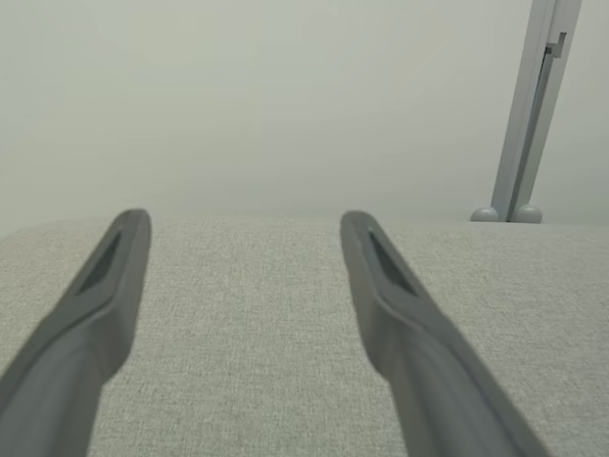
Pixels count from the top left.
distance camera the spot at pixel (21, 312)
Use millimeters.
354 mm
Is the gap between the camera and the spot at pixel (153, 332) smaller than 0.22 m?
no
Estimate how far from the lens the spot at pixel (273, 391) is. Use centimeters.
29.4 cm
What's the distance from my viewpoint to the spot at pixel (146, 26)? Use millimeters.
675 mm
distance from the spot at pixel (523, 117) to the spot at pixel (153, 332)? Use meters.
0.621 m
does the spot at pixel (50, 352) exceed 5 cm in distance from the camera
yes
